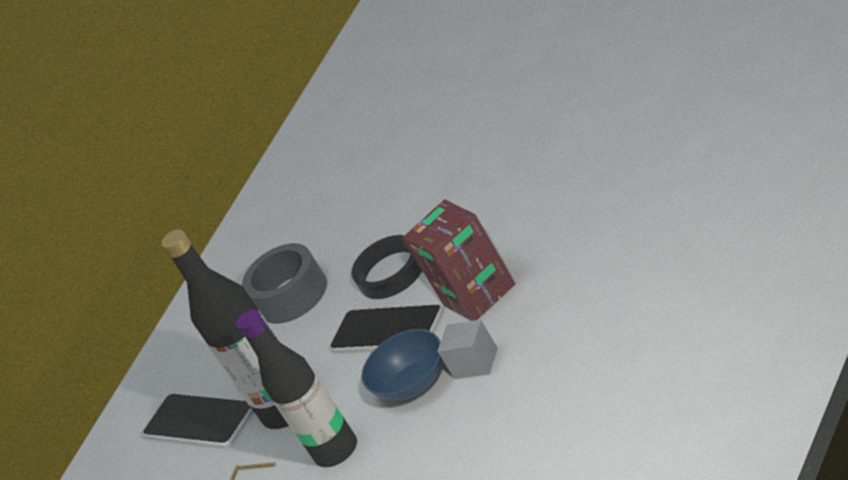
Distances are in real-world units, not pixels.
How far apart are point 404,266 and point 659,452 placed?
1.807 feet

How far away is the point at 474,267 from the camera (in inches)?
122.91

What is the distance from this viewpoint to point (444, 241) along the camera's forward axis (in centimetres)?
308.4

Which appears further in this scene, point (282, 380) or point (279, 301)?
point (279, 301)

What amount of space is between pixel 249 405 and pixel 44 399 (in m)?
1.578

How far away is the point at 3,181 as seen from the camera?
5314mm

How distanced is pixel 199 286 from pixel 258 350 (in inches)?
5.11

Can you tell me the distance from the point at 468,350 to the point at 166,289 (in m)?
1.795

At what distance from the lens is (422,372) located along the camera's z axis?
3.116 m

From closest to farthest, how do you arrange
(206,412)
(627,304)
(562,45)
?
(627,304) < (206,412) < (562,45)

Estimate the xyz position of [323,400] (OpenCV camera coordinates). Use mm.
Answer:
(-120, 191, 3022)

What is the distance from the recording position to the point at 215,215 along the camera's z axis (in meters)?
4.865

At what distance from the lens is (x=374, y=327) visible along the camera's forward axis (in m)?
3.218

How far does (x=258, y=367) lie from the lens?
3.102 metres

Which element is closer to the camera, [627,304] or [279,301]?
[627,304]

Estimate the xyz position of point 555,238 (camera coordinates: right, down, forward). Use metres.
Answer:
(0.166, -0.002, 3.202)

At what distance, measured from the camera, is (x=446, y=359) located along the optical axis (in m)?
3.062
